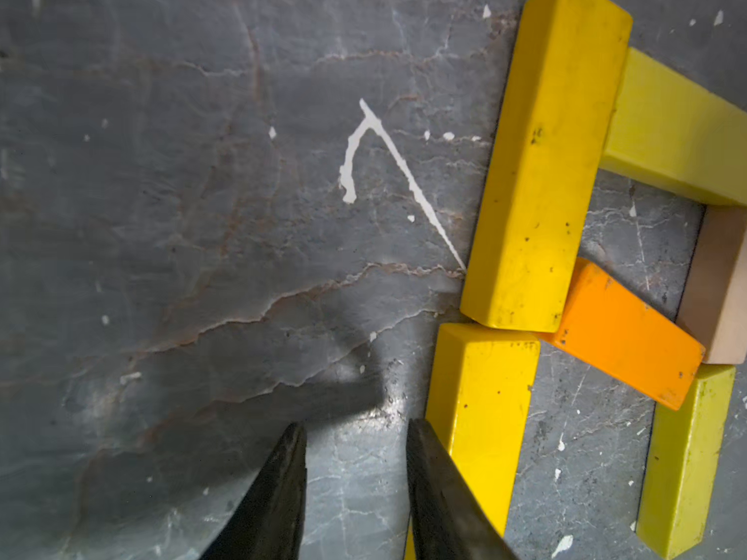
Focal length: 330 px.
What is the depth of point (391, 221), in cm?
9.6
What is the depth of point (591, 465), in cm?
14.7
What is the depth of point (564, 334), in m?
0.107
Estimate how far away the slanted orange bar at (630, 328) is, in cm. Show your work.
Actual span ≈ 2.8 cm
Endpoints: (606, 373), (644, 302)
Span in the image = √((644 − 606)² + (373 − 302)²) = 81 px
Distance from the camera = focal length × actual span ÷ span in the image = 330 × 2.8 ÷ 81 = 11.4 cm
